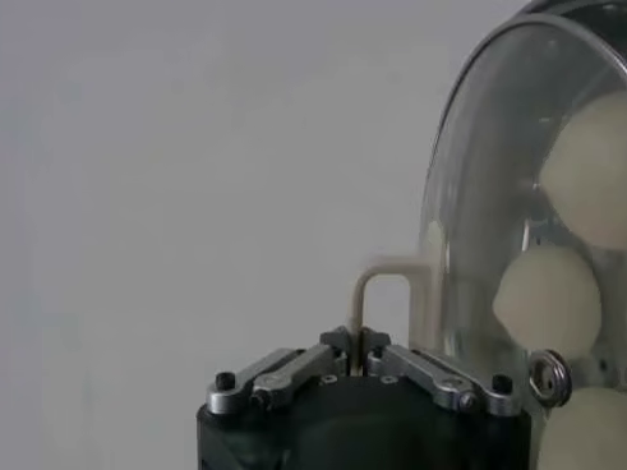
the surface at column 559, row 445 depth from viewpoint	217 millimeters
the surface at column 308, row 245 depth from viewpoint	526 millimeters
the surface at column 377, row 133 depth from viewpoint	516 millimeters
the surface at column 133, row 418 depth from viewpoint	548 millimeters
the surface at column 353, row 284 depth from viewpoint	528 millimeters
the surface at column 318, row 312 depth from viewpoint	531 millimeters
